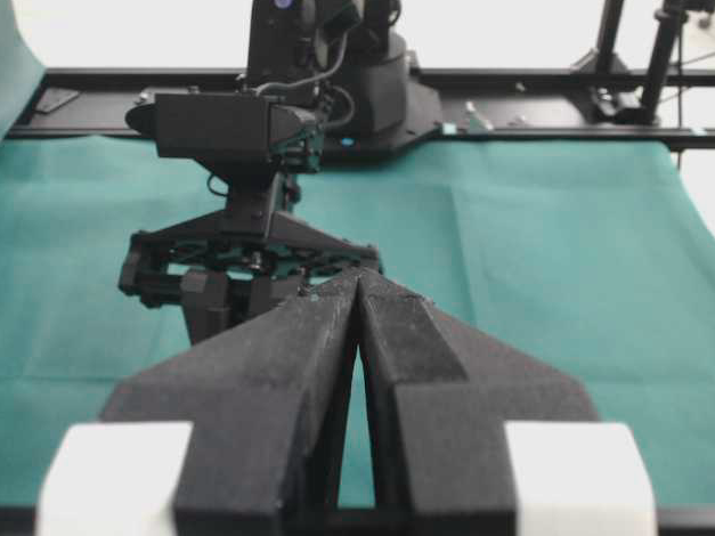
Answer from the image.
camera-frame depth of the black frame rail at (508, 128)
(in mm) approx. 720 millimeters
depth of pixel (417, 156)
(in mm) approx. 674 millimeters
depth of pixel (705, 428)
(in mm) approx. 449 millimeters
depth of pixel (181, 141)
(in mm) approx. 305 millimeters
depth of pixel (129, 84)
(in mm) approx. 775 millimeters
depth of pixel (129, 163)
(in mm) approx. 659 millimeters
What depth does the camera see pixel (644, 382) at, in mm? approx. 474 millimeters
